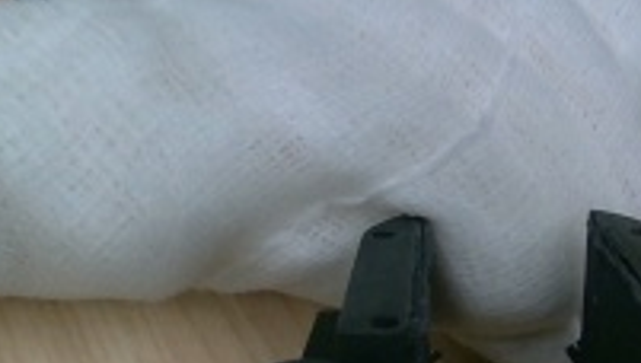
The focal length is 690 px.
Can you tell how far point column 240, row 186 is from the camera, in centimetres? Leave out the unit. 9.8
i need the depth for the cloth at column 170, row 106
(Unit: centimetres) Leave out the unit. 9.3
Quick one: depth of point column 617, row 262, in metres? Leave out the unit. 0.079
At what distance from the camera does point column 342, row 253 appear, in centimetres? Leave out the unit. 9.7
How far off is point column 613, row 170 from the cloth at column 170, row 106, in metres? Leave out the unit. 0.063
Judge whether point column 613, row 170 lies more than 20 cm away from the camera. No
